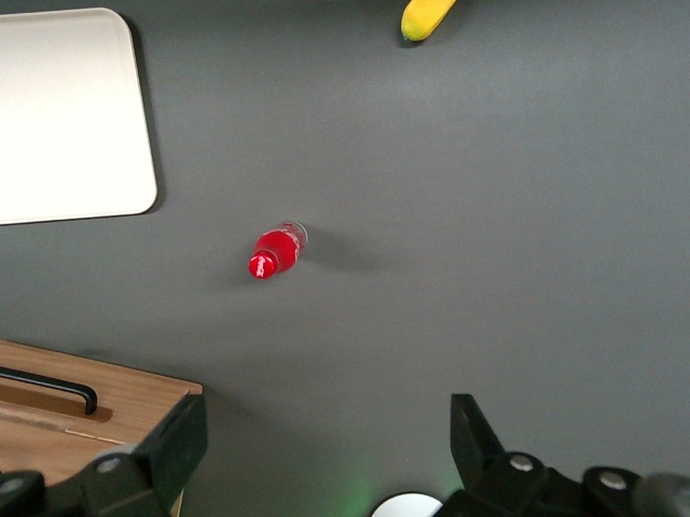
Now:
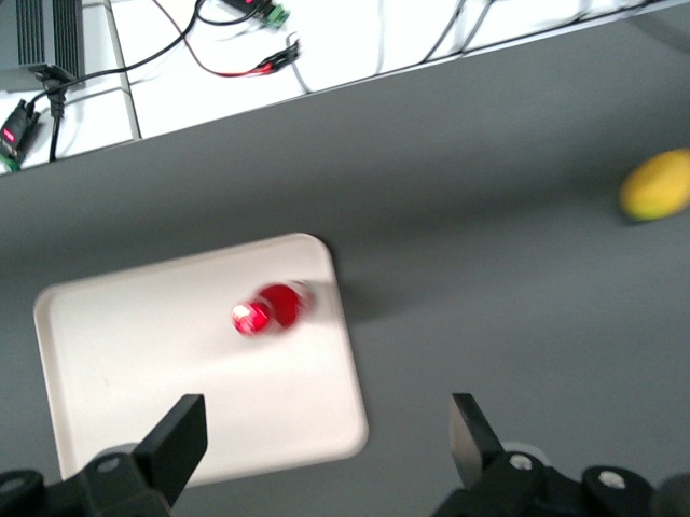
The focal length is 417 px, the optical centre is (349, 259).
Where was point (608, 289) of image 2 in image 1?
[375, 104]
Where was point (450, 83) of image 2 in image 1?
out of view
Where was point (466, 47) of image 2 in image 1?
out of view
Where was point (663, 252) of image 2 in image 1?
[427, 78]
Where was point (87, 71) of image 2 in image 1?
out of view
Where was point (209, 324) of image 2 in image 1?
[20, 87]
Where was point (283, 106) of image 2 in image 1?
out of view
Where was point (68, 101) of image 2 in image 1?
out of view
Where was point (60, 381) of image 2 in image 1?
out of view
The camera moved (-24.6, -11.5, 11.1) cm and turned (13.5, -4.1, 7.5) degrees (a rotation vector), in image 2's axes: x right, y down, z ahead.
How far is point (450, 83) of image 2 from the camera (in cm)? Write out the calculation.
Same point in image 1: out of view, so can't triangulate
Depth ≈ 50.5 cm
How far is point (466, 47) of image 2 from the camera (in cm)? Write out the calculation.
Same point in image 1: out of view, so can't triangulate
Depth ≈ 51.0 cm
